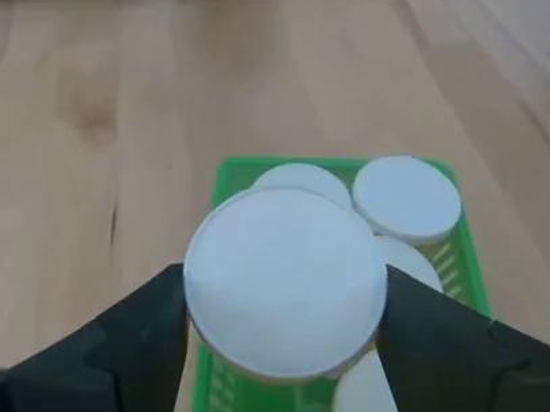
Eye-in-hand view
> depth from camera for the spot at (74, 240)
The range from the camera to the spot at (74, 240) is 252 millimetres.
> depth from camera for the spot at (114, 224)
The range from the camera to the spot at (114, 224) is 260 millimetres.
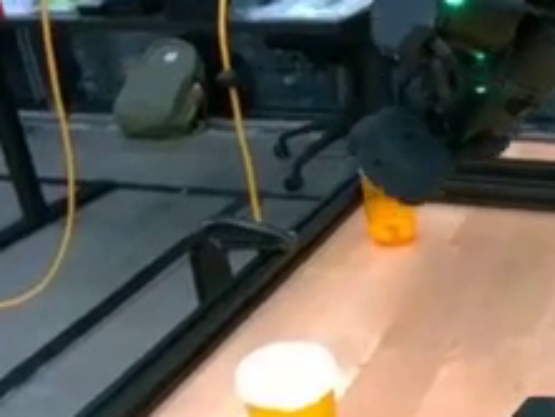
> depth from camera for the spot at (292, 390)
The range from the camera to the spot at (292, 390) is 373 millimetres.
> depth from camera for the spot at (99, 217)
The range from the camera to the spot at (99, 217) is 3310 millimetres.
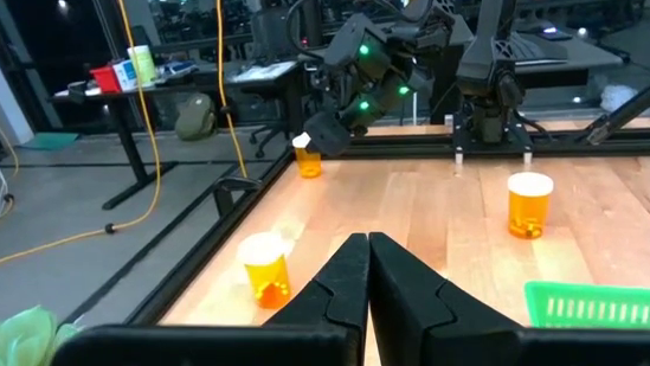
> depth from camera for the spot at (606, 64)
The range from the camera to the spot at (606, 64) is 880 millimetres.
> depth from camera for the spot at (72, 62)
The range from the camera to the spot at (72, 62) is 3892 millimetres.
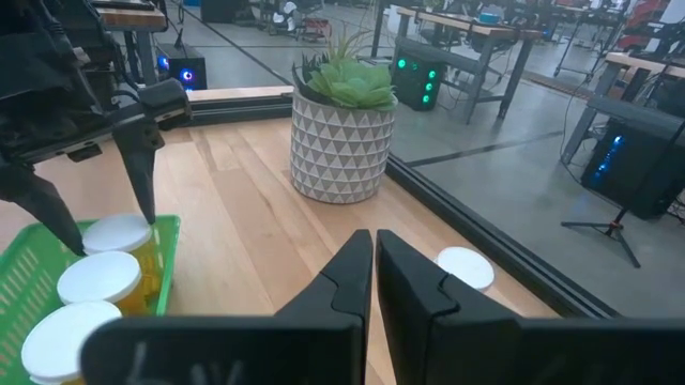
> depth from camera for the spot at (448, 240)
The range from the camera to the spot at (448, 240) is 413 millimetres.
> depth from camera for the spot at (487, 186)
The range from the camera to the spot at (487, 186) is 2483 millimetres.
